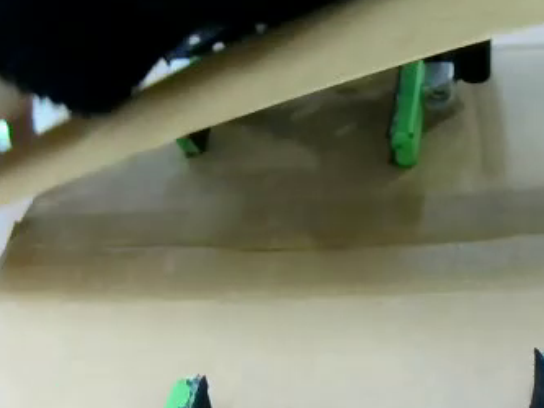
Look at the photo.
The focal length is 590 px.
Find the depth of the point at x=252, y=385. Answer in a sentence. Along the camera's viewing axis, the point at x=252, y=385 is 16.7 centimeters out.
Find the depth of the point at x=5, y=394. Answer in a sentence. Along the camera's viewing axis, the point at x=5, y=394 is 17.5 centimeters out.
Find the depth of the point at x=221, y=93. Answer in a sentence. Along the camera's viewing axis, the point at x=221, y=93 is 15.8 centimeters out.
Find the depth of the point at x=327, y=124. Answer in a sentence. Along the camera's viewing axis, the point at x=327, y=124 is 25.3 centimeters out.
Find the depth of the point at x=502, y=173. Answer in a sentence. Along the camera's viewing axis, the point at x=502, y=173 is 20.8 centimeters out.
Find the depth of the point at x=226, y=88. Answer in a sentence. Along the camera's viewing axis, the point at x=226, y=88 is 15.7 centimeters out.
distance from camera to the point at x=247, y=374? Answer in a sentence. The distance from the camera to the point at x=247, y=374 is 17.0 centimeters.
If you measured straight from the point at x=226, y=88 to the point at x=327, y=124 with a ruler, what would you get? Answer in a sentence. The segment joining the point at x=226, y=88 and the point at x=327, y=124 has a length of 10.2 centimeters.
